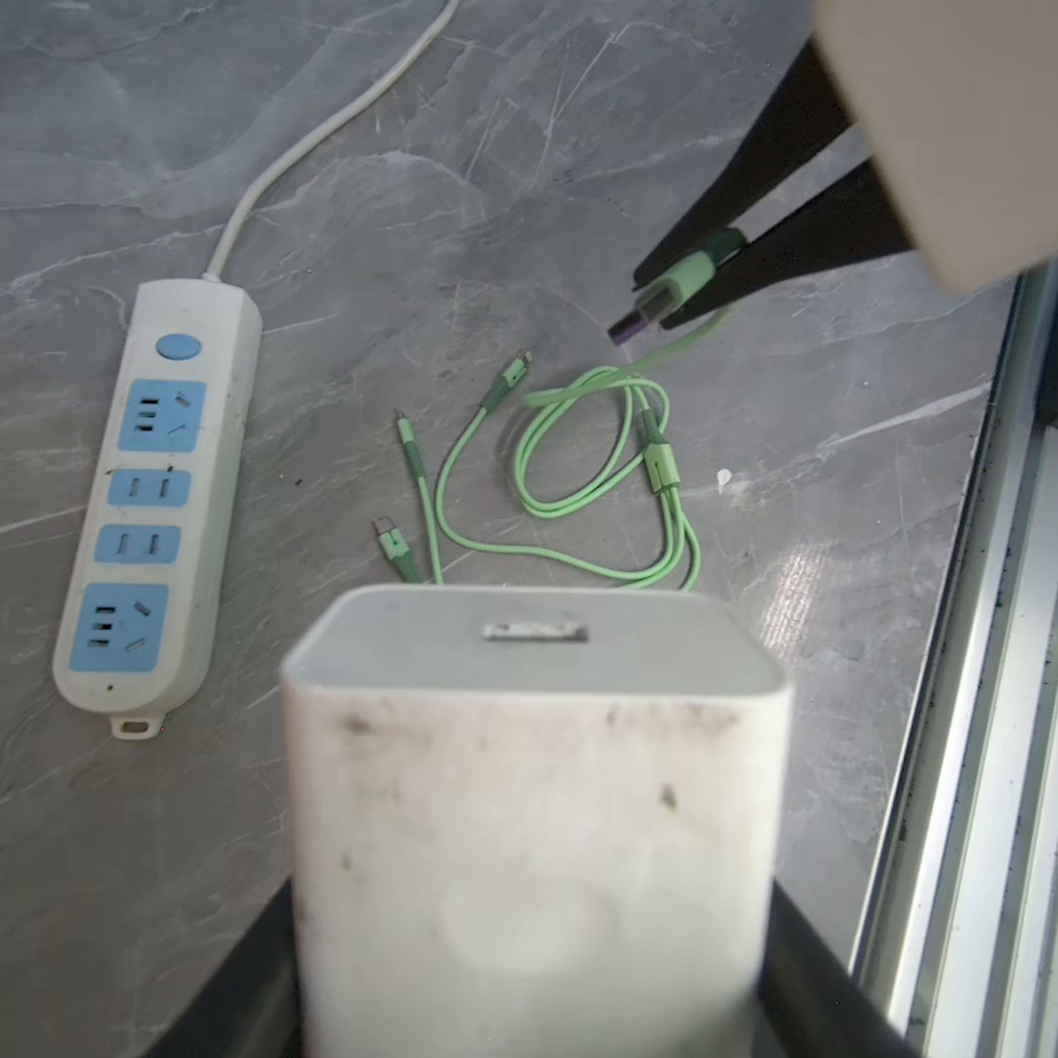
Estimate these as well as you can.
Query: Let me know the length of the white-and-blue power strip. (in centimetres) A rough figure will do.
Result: Taking its longest dimension, the white-and-blue power strip measures about 20 cm.
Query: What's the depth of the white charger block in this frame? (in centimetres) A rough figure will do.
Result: The z-distance from the camera to the white charger block is 6 cm.
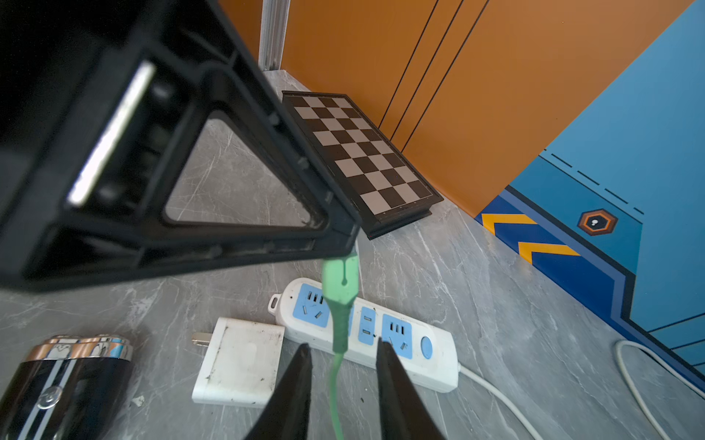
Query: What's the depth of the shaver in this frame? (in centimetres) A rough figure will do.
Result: The z-distance from the camera to the shaver is 15 cm.
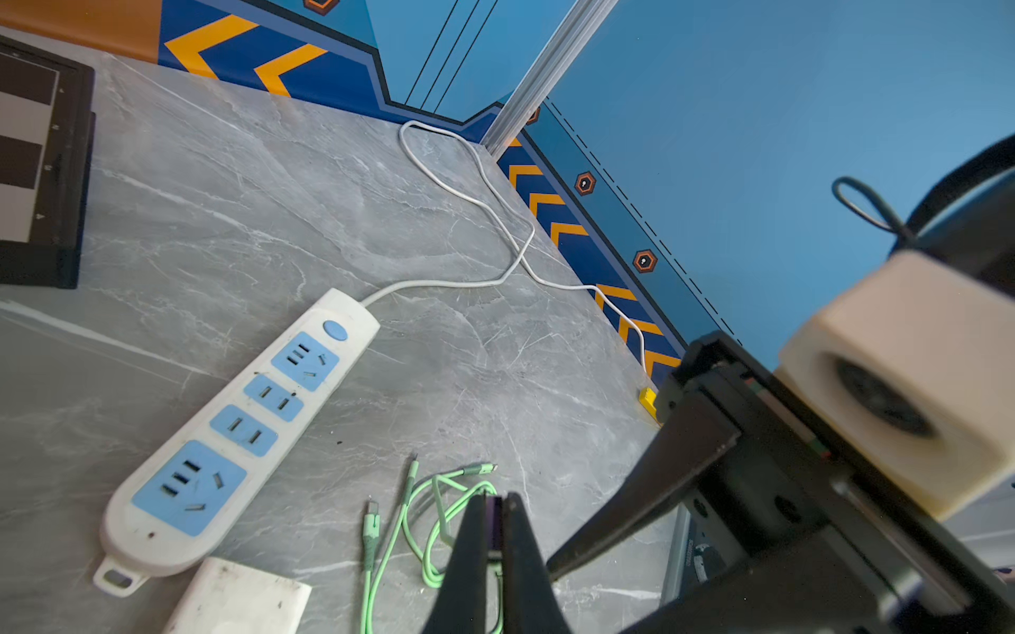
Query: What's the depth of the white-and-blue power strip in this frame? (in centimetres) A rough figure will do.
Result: The z-distance from the camera to the white-and-blue power strip is 20 cm.
